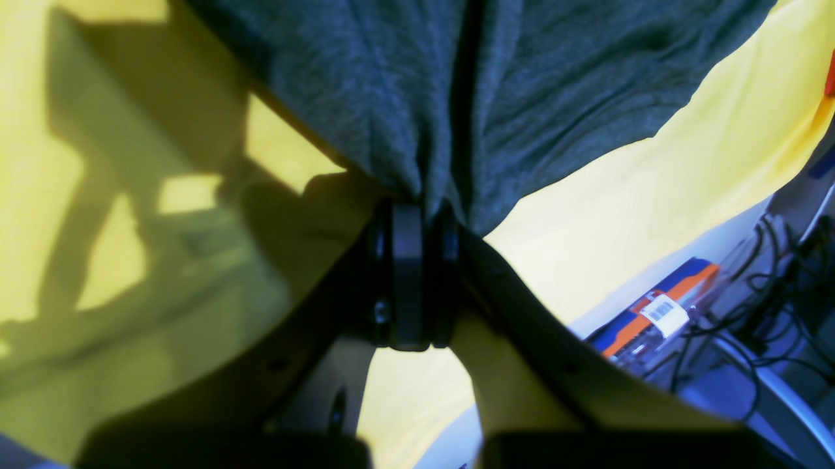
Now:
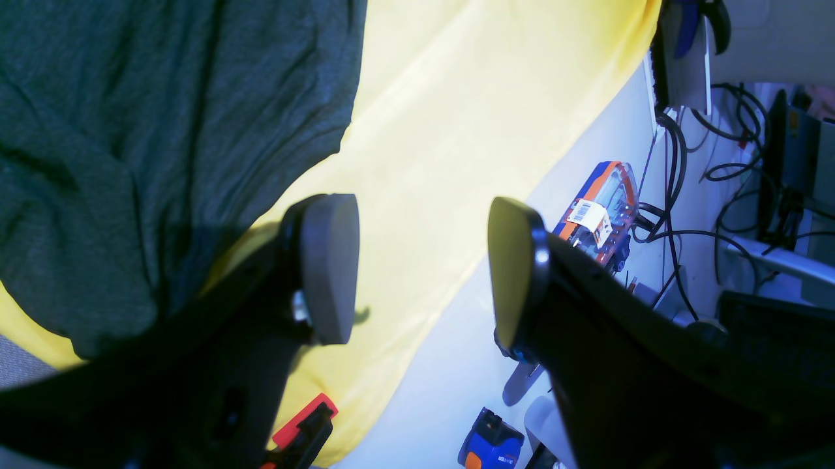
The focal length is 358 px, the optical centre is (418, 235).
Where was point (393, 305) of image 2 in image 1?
[450, 379]
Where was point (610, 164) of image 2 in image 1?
[710, 266]
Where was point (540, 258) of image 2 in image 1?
moved
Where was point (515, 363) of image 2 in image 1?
hidden
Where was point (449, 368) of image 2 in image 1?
[463, 435]
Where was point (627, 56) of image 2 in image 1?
[787, 160]
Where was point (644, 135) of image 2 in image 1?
[739, 238]
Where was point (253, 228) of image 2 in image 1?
hidden
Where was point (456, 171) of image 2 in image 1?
[584, 246]
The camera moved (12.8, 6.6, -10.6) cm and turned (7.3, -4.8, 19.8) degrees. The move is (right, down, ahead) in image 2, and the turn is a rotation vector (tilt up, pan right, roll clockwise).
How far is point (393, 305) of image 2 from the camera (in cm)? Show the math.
Match in image 1: (450, 379)
Lens distortion: small
With the camera's turn undone = (450, 379) rotated by (-7.3, 4.8, -19.8) degrees = (542, 411)
Disparity in x = 542 - 393 = 149 px
Pixels from centre = 542 - 418 = 124 px
Depth = (focal length · move right - pixels from centre · move ahead) / disparity = (358 · 12.8 - 124 · (-10.6)) / 149 = (4582.4 - (-1314.4)) / 149 = 5896.8 / 149 = 39.6 cm
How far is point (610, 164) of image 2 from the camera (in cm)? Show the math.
Match in image 1: (710, 266)
Lens distortion: small
With the camera's turn undone = (710, 266) rotated by (-7.3, 4.8, -19.8) degrees = (764, 201)
Disparity in x = 764 - 610 = 154 px
Pixels from centre = 764 - 418 = 346 px
Depth = (focal length · move right - pixels from centre · move ahead) / disparity = (358 · 12.8 - 346 · (-10.6)) / 154 = (4582.4 - (-3667.6)) / 154 = 8250 / 154 = 53.6 cm
